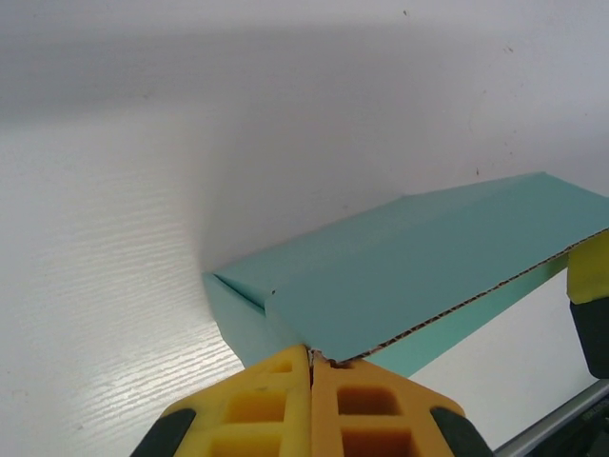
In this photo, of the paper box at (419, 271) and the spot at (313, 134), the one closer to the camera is the paper box at (419, 271).
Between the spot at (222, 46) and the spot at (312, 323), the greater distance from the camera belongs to the spot at (222, 46).
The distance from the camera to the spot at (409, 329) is 9.4 centimeters.
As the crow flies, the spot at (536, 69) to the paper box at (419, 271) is 27.9 centimeters.
